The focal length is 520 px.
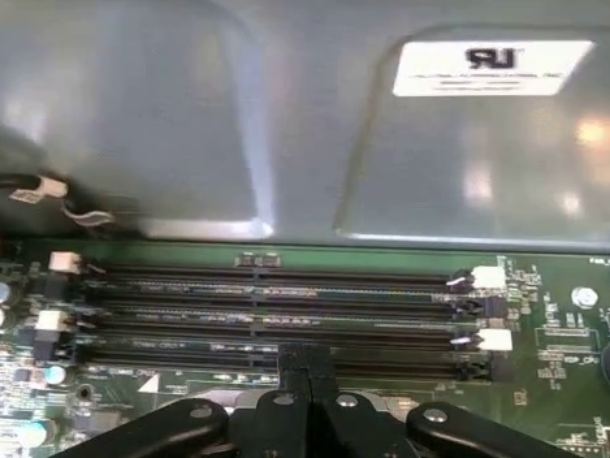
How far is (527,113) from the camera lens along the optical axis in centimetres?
10.7

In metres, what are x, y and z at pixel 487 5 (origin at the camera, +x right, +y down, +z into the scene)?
(0.027, -0.033, 0.076)

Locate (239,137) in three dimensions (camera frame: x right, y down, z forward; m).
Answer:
(-0.016, -0.022, 0.123)

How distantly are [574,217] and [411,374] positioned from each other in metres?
0.07

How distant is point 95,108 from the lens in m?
0.11

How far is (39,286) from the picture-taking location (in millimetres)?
188

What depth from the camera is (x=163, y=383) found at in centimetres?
18.0

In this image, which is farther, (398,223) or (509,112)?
(398,223)

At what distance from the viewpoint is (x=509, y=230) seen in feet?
0.59

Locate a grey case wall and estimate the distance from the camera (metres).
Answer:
(172,109), 0.112 metres

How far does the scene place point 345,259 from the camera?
0.19 m

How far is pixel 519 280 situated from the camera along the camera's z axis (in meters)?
0.20

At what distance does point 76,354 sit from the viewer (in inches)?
6.86

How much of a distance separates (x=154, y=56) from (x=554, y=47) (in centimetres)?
7.0

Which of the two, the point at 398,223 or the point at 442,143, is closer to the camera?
the point at 442,143

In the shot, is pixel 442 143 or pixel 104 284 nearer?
pixel 442 143

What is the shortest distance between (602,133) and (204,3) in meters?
0.09

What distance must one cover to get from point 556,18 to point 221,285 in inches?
5.52
